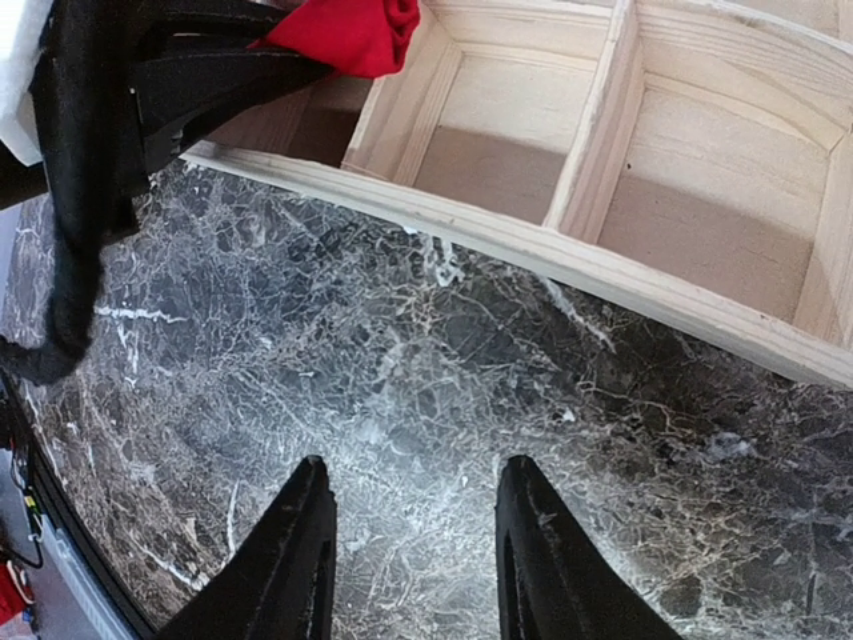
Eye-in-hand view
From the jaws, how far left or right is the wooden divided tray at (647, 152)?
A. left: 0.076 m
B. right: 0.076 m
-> B. right: 0.076 m
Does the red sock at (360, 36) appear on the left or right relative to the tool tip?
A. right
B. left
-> B. left
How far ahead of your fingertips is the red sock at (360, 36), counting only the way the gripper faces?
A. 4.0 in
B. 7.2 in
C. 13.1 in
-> A. 4.0 in
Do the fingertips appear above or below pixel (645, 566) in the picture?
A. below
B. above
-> B. above
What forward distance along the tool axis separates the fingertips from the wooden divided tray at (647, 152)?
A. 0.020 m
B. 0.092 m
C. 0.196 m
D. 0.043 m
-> B. 0.092 m
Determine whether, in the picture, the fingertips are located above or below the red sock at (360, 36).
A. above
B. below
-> B. below
